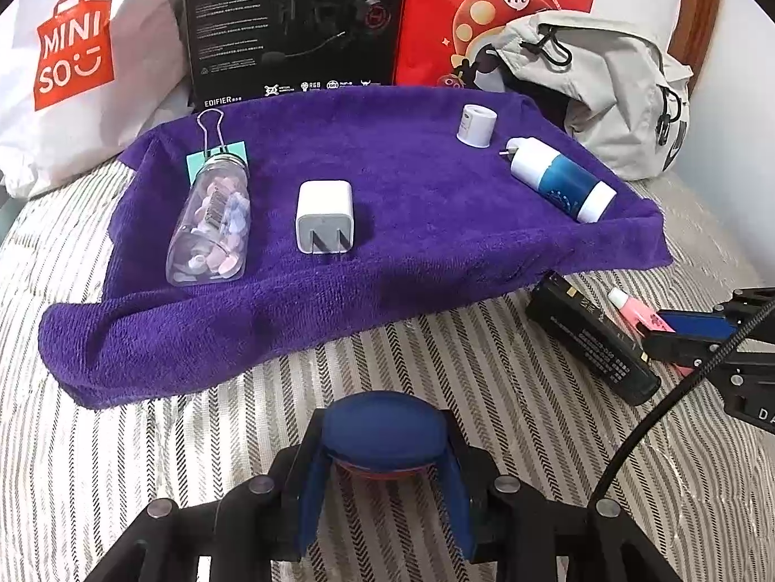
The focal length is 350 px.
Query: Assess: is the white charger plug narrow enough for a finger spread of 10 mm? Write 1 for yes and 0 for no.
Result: 0
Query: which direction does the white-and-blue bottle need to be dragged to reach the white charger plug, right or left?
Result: left
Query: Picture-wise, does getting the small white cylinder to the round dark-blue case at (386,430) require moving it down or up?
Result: down
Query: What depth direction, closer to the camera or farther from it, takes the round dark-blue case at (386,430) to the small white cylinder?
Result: farther
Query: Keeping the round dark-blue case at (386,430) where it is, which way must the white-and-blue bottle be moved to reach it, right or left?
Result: left
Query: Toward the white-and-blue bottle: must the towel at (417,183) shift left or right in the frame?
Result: right
